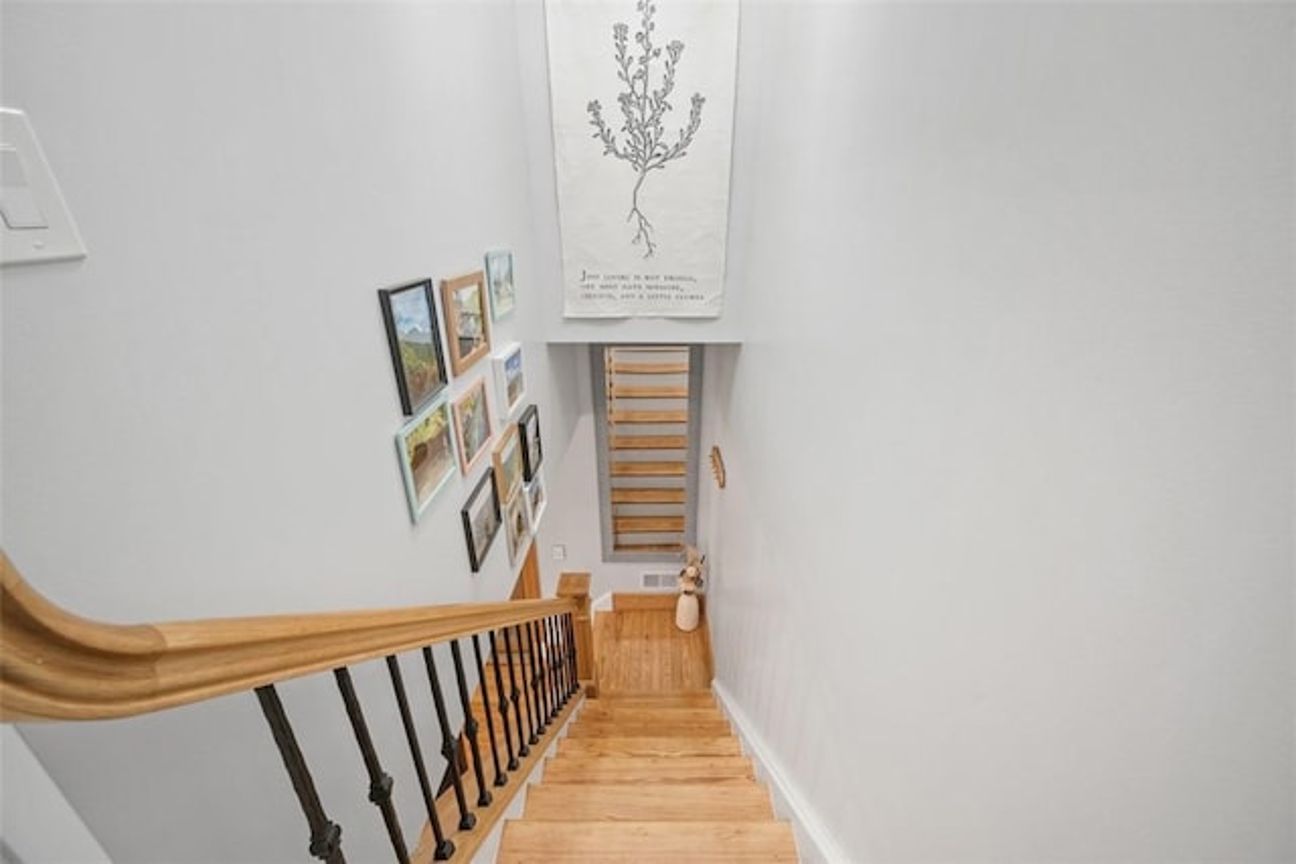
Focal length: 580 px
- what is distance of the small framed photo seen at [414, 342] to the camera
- 1.848 metres
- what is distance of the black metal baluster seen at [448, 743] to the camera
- 1.625 metres
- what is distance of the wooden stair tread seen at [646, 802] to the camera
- 2.375 metres
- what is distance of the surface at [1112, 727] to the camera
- 1.030 metres
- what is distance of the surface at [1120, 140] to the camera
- 0.994 metres
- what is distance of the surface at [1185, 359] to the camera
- 0.927 metres
